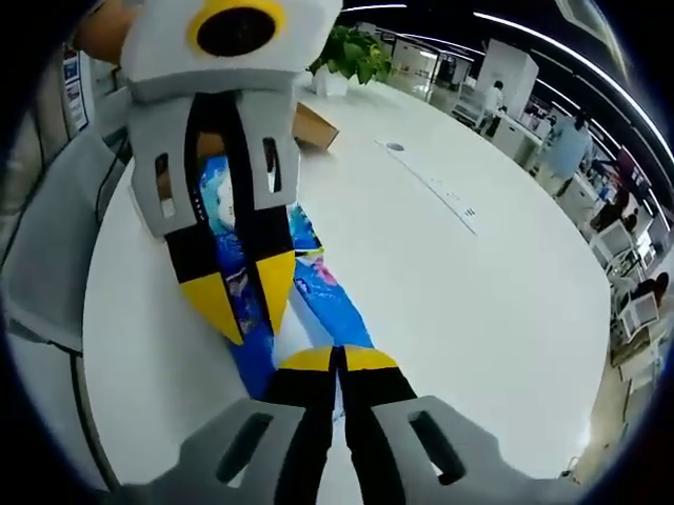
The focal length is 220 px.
* **distance camera to the brown cardboard shoe box at (311, 124) (cm):** 29.9
* **closest between the spot at pixel (361, 153) and the spot at pixel (504, 379):** spot at pixel (504, 379)
* **the spot at pixel (205, 344) distance to camera (cm):** 16.0
* **Euclidean the spot at pixel (205, 344)–the brown cardboard shoe box at (311, 124) (cm):** 31.8
